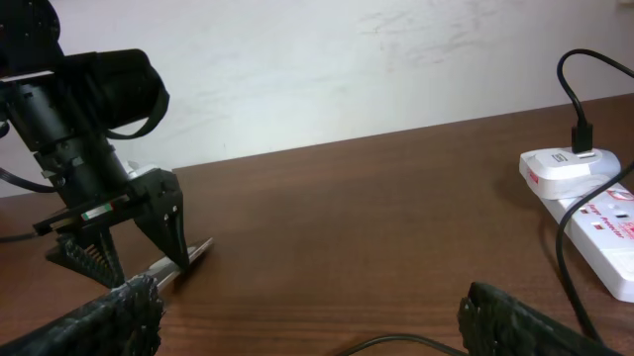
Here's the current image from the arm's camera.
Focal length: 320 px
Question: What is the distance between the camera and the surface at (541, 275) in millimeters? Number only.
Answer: 274

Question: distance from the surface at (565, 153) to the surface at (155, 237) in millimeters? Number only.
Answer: 408

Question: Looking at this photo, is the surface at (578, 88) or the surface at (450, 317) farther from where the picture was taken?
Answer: surface at (578, 88)

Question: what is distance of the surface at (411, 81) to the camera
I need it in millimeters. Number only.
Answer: 561

